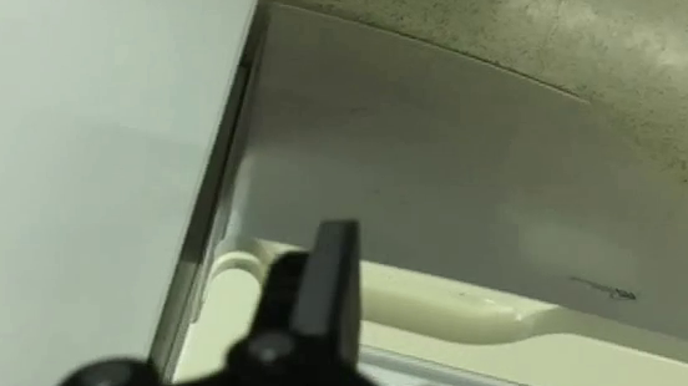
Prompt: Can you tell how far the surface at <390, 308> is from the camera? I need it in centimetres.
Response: 50.6 centimetres

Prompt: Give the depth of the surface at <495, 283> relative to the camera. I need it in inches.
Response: 20.8 inches

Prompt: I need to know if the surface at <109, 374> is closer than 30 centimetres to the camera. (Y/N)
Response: Y

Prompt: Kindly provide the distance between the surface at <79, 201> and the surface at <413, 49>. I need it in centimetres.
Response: 75.9 centimetres

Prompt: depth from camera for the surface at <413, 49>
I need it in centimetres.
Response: 129.6 centimetres

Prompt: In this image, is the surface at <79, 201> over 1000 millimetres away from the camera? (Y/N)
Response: N

